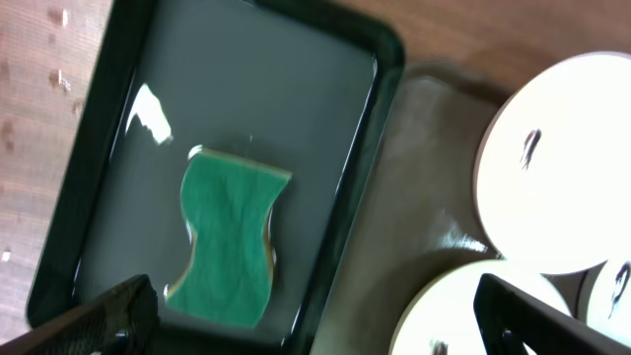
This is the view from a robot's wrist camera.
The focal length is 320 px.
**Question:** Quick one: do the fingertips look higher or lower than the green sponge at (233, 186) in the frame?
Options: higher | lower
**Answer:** lower

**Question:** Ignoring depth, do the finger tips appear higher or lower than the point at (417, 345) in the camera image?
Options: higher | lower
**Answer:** higher

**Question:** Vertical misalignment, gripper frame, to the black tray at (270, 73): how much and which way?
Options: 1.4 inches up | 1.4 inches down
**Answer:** 1.4 inches up

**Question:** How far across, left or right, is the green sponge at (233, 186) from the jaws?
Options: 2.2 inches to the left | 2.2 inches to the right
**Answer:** 2.2 inches to the left

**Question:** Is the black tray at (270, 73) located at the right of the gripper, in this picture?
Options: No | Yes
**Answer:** No

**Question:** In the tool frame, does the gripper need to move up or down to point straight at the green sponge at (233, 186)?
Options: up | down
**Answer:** down

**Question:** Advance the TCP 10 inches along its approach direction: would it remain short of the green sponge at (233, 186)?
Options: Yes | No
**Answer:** No

